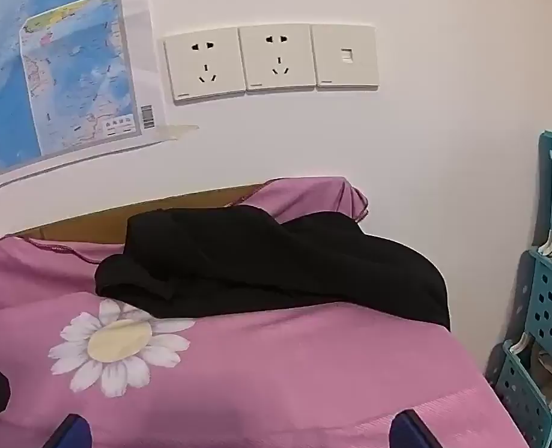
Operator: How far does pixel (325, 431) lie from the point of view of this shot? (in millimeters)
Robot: 182 mm
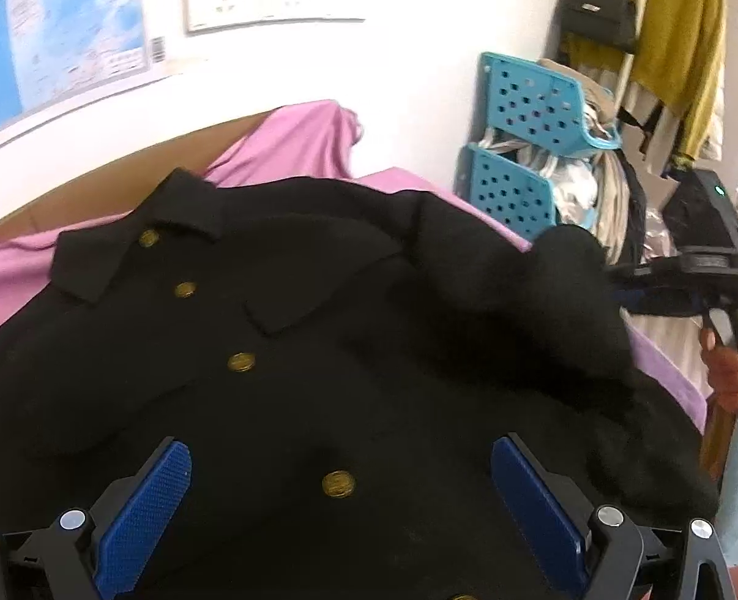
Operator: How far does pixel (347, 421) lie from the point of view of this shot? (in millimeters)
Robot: 197 mm
